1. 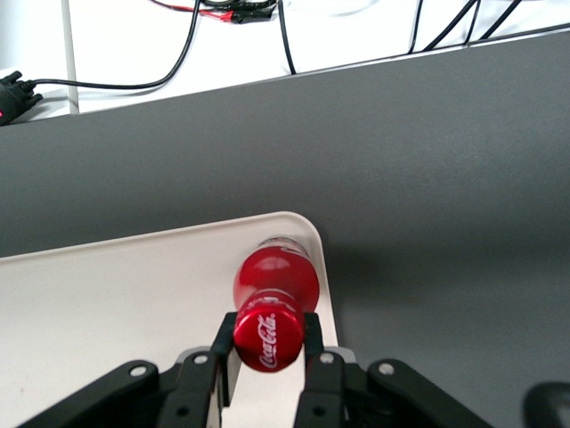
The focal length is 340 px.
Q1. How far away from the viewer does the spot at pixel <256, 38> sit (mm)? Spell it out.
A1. Three hundred fifty-two millimetres.

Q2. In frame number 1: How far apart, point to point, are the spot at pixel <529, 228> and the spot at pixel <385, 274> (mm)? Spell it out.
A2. One hundred thirty-seven millimetres.

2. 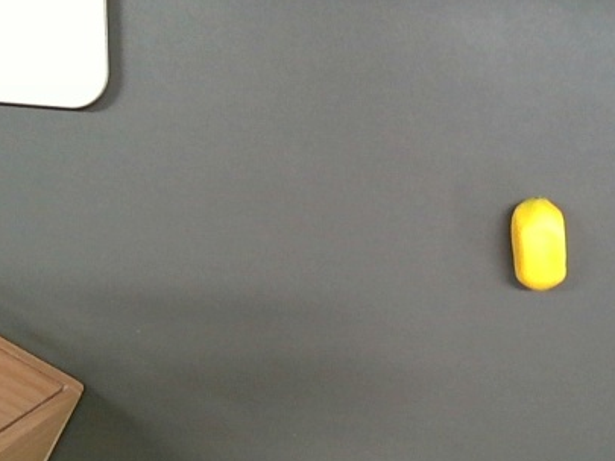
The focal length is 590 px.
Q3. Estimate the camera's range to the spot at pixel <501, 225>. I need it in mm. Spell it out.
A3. Five hundred twenty-four millimetres.

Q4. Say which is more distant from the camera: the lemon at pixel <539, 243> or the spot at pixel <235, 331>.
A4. The spot at pixel <235, 331>.

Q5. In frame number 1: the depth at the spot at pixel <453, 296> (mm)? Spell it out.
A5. Three hundred six millimetres.

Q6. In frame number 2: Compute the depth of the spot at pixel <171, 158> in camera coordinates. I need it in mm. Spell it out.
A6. Five hundred sixty-four millimetres.

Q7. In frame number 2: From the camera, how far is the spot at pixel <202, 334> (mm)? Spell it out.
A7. Five hundred eighty-eight millimetres.

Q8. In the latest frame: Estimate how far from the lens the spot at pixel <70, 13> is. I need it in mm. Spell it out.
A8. Five hundred fifty-seven millimetres.

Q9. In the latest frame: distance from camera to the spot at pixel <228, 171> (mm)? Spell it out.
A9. Five hundred fifty-eight millimetres.

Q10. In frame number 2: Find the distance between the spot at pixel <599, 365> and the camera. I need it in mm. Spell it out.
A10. Five hundred twenty-nine millimetres.

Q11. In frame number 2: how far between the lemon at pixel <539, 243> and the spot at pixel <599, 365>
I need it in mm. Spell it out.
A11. One hundred fifty-three millimetres.

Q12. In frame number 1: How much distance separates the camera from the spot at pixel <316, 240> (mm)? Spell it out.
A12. Three hundred fifteen millimetres.

